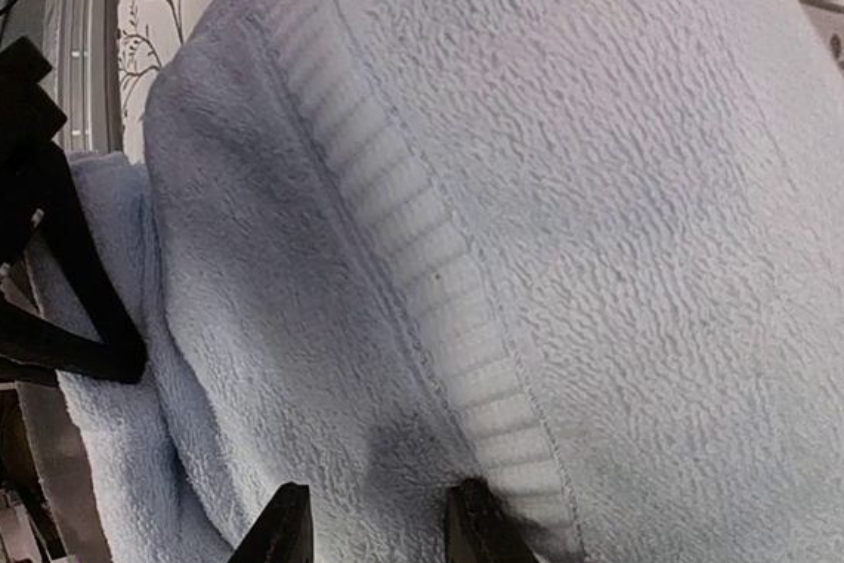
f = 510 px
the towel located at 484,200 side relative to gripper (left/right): Right
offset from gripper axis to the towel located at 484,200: Right 0.02 m / up 0.06 m
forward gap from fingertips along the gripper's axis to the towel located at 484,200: 0.02 m
